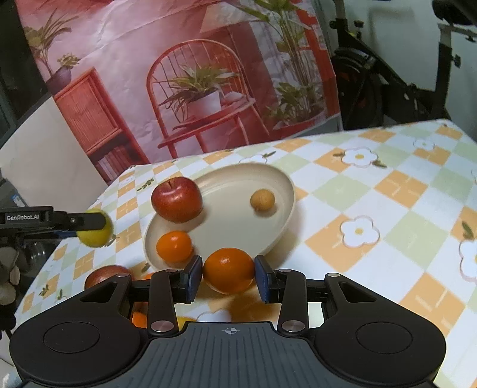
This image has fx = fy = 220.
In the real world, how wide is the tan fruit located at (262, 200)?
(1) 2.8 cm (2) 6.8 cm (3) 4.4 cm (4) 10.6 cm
(1) 2.8 cm

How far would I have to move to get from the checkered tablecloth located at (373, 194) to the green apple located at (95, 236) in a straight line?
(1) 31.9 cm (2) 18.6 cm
(1) 31.9 cm

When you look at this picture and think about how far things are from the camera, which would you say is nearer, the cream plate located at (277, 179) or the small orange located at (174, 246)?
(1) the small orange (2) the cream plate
(1) the small orange

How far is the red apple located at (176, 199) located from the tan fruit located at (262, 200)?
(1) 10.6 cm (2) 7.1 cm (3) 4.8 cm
(1) 10.6 cm

